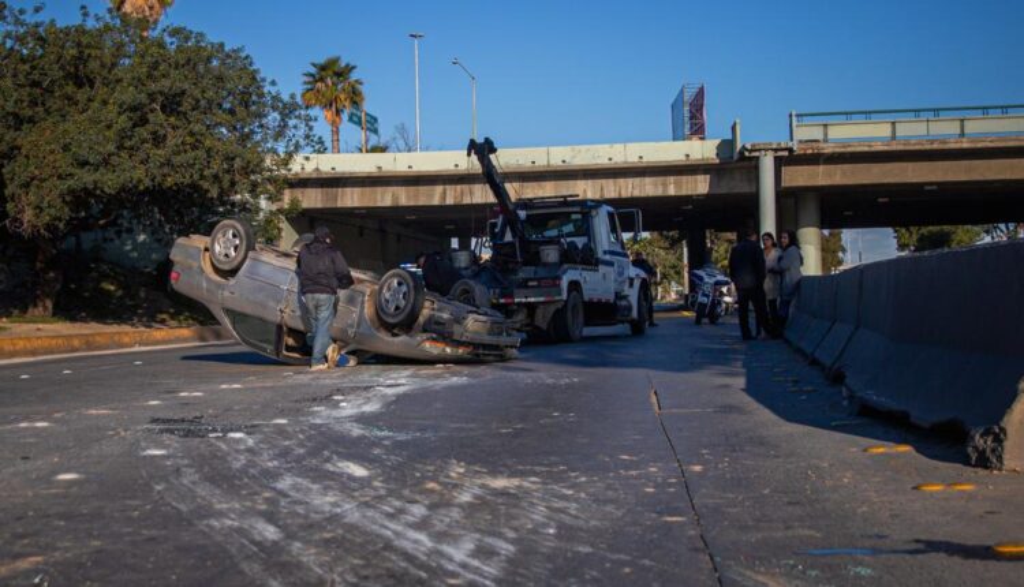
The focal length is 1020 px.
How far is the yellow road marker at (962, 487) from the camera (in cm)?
518.0
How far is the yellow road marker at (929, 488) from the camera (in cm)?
524.4
